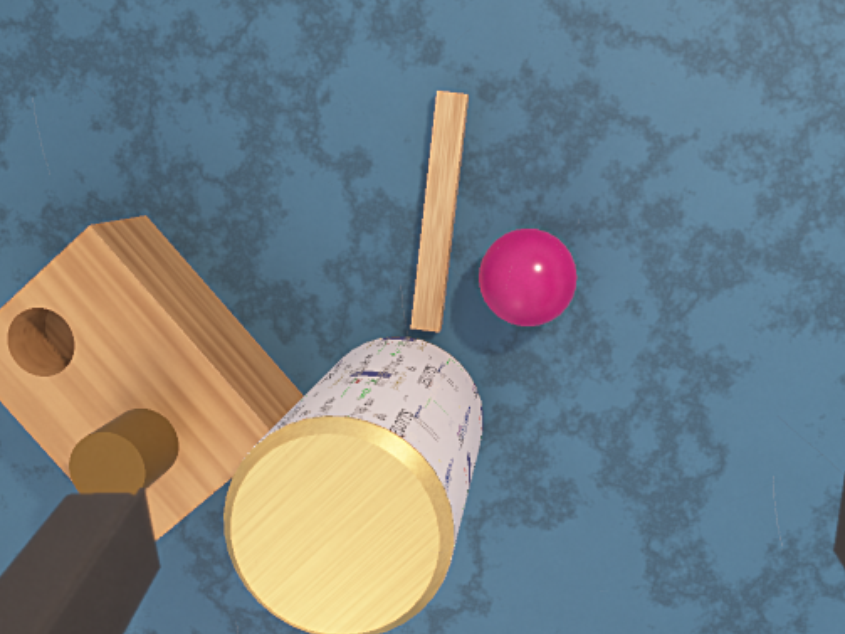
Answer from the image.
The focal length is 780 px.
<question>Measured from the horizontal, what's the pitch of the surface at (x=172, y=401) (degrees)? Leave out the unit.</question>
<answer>0</answer>
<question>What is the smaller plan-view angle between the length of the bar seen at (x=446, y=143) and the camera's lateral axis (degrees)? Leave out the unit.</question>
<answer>84</answer>
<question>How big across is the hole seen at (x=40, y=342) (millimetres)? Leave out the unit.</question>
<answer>28</answer>
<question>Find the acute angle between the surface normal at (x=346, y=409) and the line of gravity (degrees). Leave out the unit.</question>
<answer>89</answer>
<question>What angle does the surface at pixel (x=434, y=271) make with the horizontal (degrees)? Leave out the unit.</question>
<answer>0</answer>
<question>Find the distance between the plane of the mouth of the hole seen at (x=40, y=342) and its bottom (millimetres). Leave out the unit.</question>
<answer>24</answer>
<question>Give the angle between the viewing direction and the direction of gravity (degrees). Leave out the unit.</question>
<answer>16</answer>
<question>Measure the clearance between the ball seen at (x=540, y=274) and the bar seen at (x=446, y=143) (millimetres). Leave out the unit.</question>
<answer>17</answer>
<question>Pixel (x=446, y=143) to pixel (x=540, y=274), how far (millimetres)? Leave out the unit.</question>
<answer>71</answer>
